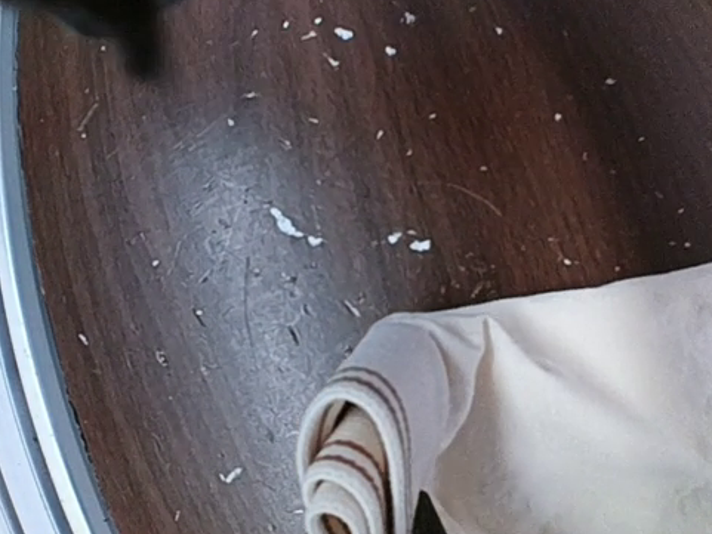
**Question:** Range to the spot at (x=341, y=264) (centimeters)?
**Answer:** approximately 13.4cm

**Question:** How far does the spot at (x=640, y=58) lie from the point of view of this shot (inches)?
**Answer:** approximately 4.8in

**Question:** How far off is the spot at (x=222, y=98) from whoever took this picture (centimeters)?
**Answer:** approximately 14.5cm

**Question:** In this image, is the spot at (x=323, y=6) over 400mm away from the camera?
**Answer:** nope

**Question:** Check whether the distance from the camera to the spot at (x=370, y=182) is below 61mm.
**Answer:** nope

